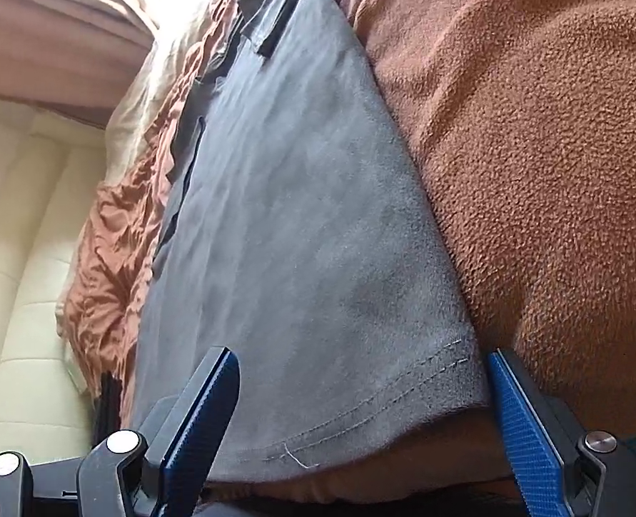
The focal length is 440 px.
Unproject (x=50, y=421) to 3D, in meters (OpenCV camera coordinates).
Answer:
(-0.832, 0.499, 1.143)

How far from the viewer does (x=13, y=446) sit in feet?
3.442

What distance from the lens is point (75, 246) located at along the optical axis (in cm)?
157.2

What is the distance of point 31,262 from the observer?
57.73 inches

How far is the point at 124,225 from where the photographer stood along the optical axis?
1.264 meters

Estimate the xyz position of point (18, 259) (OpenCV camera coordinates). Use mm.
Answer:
(-1145, 13, 1444)

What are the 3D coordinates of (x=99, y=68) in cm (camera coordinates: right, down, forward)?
(-98.8, -82.1, 170.7)

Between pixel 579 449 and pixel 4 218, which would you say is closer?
pixel 579 449

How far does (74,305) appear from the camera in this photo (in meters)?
1.203

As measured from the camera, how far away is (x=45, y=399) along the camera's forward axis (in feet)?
3.864

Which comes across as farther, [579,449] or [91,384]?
[91,384]

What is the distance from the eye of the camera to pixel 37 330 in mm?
1307

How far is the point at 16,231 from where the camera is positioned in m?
1.500

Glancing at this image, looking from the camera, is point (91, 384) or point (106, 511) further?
point (91, 384)

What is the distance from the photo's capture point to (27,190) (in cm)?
163.7

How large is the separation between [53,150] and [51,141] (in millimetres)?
73

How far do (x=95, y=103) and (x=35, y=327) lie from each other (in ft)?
3.629

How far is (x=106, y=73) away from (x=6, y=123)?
2.184 ft

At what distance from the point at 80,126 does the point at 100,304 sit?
4.015 feet

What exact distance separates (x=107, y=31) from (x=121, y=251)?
3.385 feet

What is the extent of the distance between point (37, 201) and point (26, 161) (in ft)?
0.875
